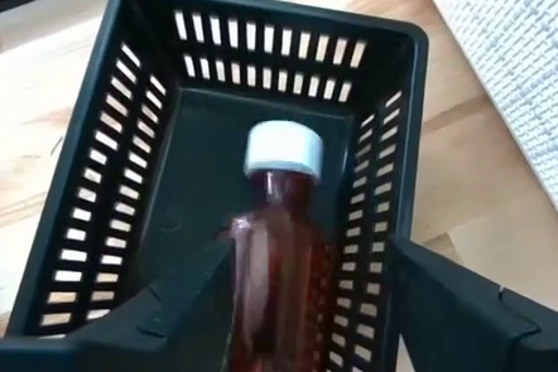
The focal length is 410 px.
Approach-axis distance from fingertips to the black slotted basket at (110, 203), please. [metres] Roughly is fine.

0.04 metres

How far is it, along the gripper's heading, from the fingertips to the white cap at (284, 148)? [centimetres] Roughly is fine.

4 centimetres

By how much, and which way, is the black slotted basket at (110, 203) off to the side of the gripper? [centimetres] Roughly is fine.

Left: 7 centimetres

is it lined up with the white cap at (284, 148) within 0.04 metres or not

Yes

